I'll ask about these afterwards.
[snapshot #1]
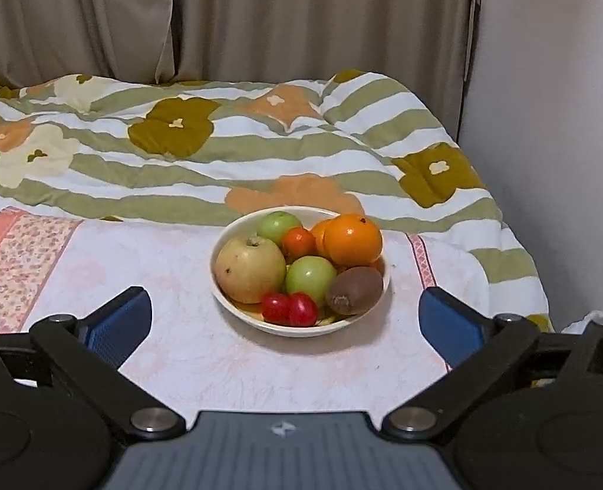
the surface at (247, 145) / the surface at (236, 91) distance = 45.5 cm
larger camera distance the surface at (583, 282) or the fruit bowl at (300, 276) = the surface at (583, 282)
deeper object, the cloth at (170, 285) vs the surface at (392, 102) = the surface at (392, 102)
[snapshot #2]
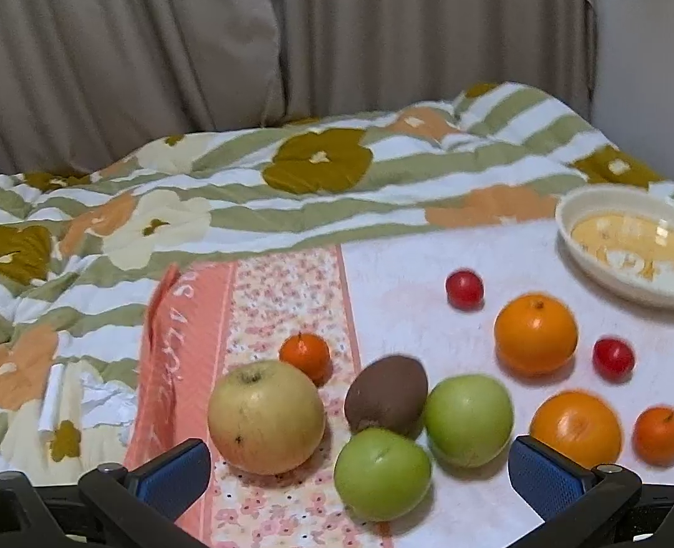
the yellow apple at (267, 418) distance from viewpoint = 24.9 cm
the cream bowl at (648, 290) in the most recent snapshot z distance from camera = 32.1 cm
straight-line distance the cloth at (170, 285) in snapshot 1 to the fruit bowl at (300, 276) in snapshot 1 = 15.5 cm
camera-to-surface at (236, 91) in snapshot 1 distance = 138.8 cm
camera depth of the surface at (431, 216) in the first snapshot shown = 88.9 cm
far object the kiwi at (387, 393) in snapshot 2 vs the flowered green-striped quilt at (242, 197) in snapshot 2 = the flowered green-striped quilt
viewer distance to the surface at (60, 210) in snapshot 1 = 88.2 cm
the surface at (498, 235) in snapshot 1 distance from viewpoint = 79.4 cm
